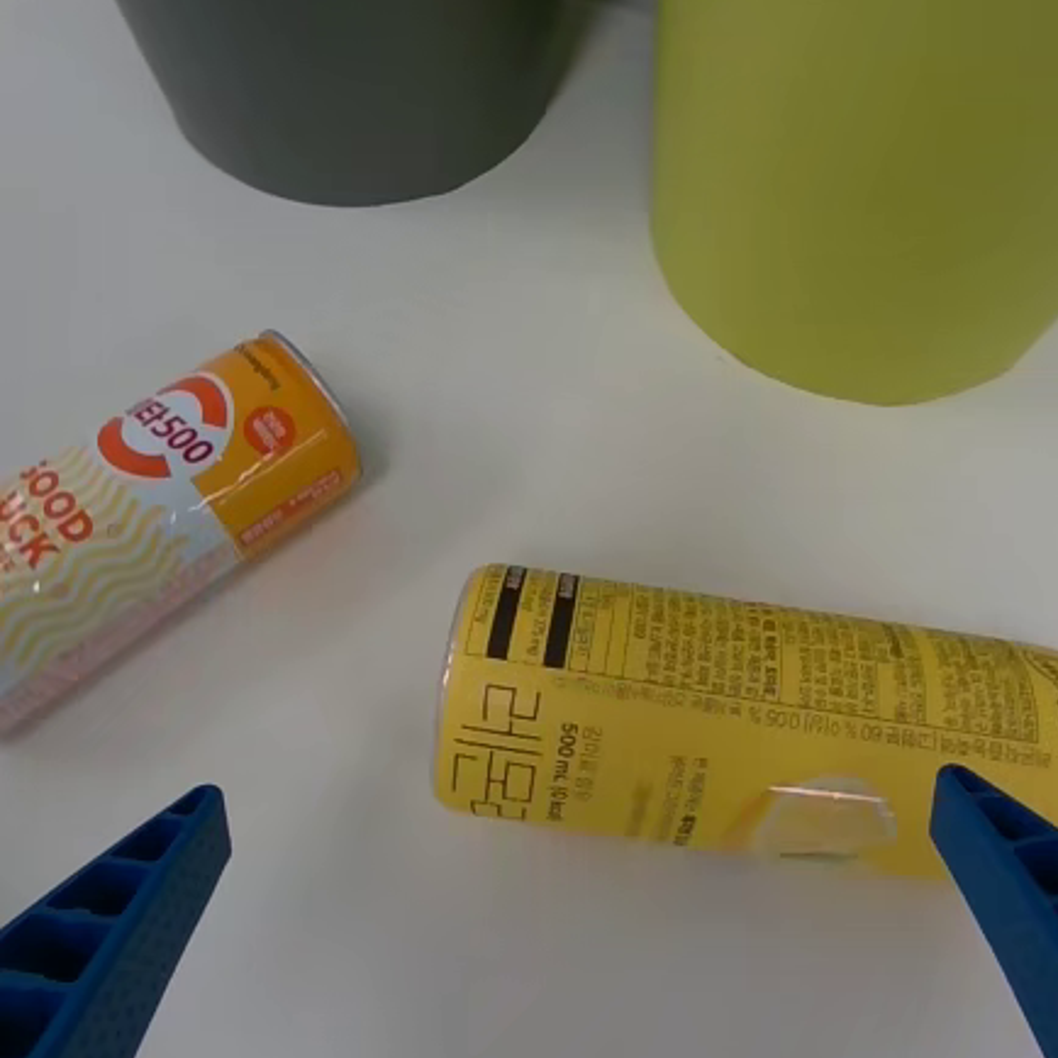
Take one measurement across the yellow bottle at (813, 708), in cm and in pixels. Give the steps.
Actual size ≈ 5.8 cm
Opposite edges: (791, 856), (828, 615)
Size in pixels = √((828 − 791)² + (856 − 615)²) = 244 px
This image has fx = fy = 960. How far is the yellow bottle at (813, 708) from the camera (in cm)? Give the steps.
Depth = focal length × actual size / size in pixels = 960 × 5.8 / 244 = 22.8 cm
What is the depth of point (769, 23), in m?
0.226
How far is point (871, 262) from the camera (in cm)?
27.1
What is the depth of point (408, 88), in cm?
32.4
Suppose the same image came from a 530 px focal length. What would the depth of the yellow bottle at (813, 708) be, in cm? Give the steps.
Depth = focal length × actual size / size in pixels = 530 × 5.8 / 244 = 12.6 cm
